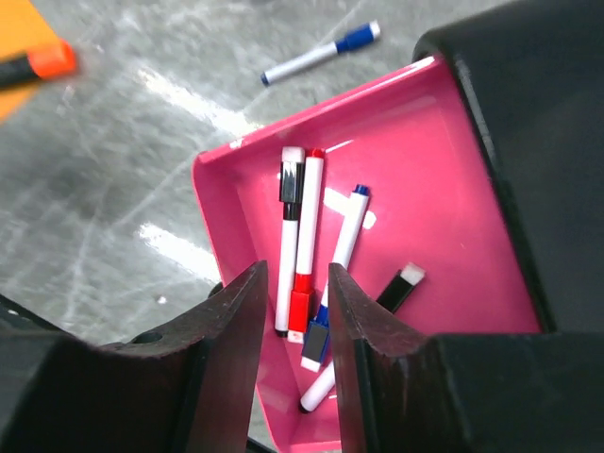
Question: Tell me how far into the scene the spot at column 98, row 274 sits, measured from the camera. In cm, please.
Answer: Its depth is about 34.8 cm.

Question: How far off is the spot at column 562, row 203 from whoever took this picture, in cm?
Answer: That's 13.9 cm.

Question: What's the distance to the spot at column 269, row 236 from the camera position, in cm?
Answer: Looks like 22.3 cm.

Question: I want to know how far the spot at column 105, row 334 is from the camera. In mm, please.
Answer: Roughly 347 mm.

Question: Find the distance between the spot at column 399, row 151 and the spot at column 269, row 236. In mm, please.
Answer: It comes to 89 mm.

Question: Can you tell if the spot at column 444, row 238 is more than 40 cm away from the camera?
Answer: No

